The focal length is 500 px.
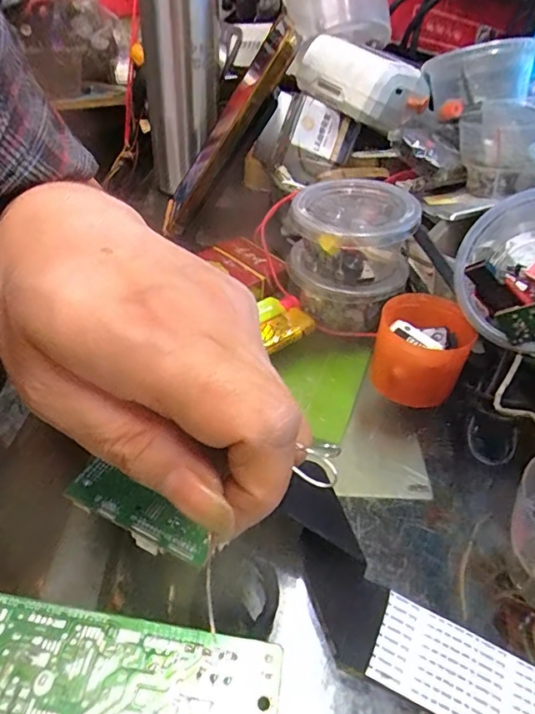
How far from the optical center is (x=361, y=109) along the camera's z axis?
0.363m

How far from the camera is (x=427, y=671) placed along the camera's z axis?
184 mm

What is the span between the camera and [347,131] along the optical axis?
38.6 cm

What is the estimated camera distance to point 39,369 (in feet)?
0.483

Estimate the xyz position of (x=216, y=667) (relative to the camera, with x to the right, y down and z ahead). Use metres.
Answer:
(-0.017, 0.102, 0.163)

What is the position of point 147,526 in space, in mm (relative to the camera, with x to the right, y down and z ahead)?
(-49, 69, 201)

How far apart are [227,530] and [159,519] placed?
75 millimetres

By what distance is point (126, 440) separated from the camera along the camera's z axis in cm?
14.3

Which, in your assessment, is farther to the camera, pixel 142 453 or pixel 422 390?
pixel 422 390

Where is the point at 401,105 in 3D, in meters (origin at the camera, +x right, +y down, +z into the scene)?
(0.102, -0.191, 0.377)

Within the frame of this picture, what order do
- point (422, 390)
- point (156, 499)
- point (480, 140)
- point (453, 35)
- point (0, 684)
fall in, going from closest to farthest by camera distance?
point (0, 684)
point (156, 499)
point (422, 390)
point (480, 140)
point (453, 35)

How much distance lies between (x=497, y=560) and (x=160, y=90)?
1.462 feet

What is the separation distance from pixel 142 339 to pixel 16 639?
11.2 cm

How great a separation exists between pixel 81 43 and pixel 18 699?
812mm

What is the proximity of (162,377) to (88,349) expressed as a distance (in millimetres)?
23

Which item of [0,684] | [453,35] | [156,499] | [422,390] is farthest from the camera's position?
[453,35]

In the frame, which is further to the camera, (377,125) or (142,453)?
(377,125)

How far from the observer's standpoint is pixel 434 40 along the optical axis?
1.640ft

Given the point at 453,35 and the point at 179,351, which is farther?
the point at 453,35

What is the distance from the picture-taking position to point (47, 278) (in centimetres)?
14.4

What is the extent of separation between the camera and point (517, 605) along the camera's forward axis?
0.816ft

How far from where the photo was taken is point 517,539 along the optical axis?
8.01 inches

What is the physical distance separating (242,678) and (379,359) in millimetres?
175
